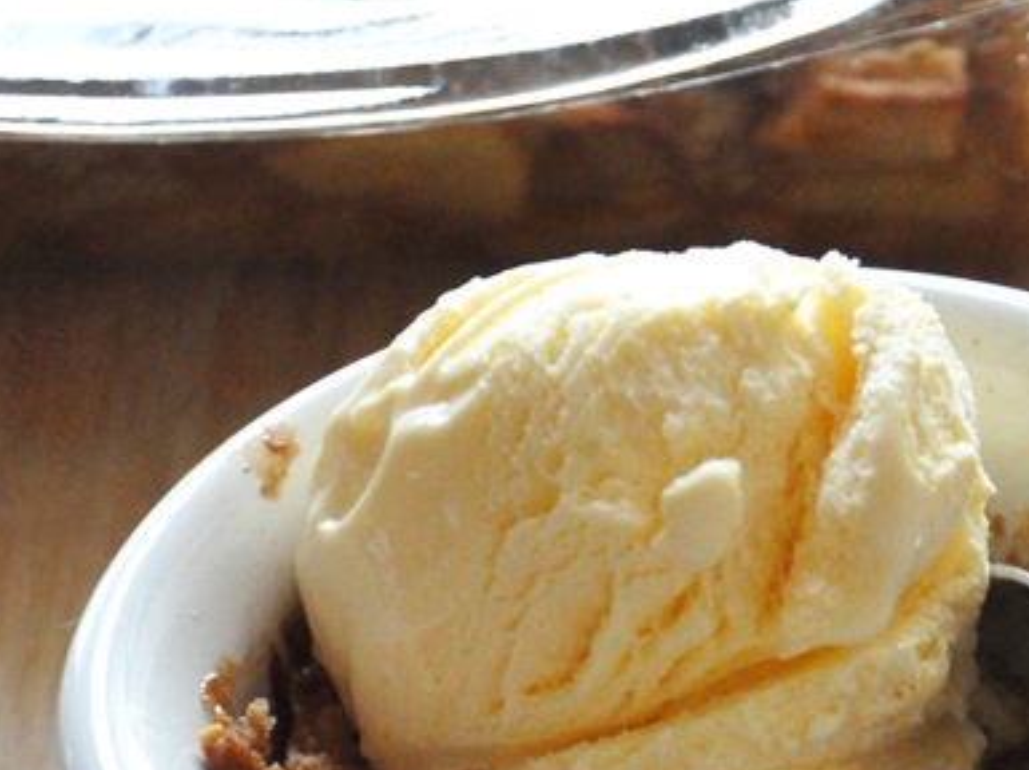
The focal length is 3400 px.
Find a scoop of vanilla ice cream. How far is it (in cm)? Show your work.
Pixel: (656, 560)
Edges: (303, 576), (982, 544)
Size in pixels = sqrt((982 - 303)^2 + (576 - 544)^2) = 680 px
Actual size: about 4.9 cm
Distance from the camera = focal length * actual size / size in pixels = 3400 * 4.9 / 680 = 24.5 cm
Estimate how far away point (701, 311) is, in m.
0.24
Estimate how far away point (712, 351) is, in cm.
24.0
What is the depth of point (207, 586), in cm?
25.2
